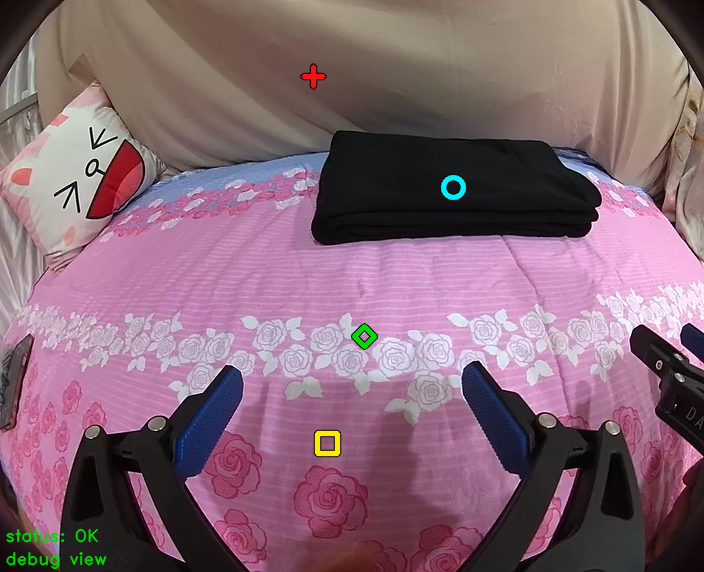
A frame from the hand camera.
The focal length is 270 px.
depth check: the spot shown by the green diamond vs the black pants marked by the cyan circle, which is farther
The black pants marked by the cyan circle.
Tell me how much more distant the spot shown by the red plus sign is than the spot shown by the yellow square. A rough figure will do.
0.19 m.
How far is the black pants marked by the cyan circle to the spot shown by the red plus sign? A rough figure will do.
0.27 m.
